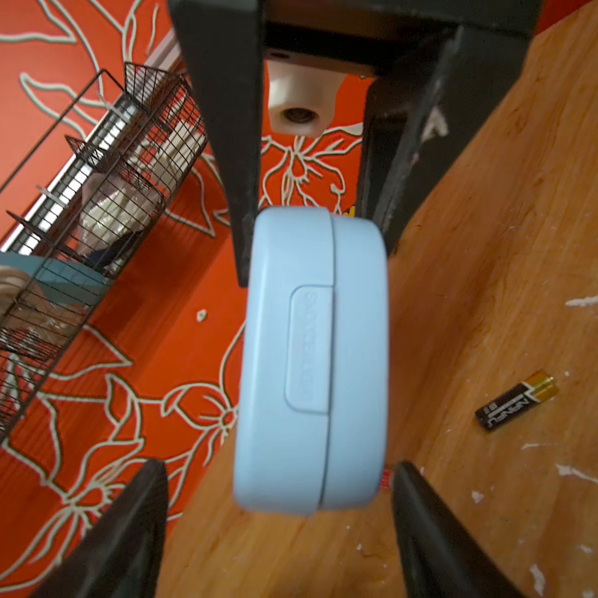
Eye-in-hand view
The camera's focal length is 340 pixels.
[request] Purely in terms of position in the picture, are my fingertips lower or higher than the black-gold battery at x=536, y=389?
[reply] Lower.
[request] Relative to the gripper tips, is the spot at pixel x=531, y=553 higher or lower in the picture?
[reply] Lower.
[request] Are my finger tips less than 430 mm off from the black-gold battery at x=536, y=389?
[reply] Yes.
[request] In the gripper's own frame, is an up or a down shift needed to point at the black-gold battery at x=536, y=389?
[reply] Down.
